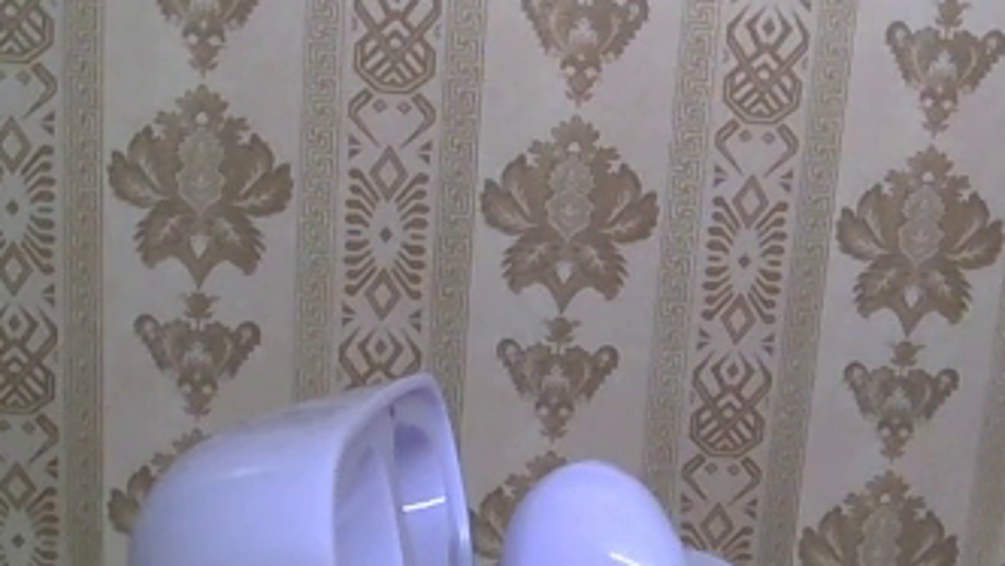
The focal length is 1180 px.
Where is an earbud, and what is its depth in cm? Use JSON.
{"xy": [588, 540], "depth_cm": 8.2}
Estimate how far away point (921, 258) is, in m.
0.48
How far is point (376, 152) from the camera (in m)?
0.45
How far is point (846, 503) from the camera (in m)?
0.50
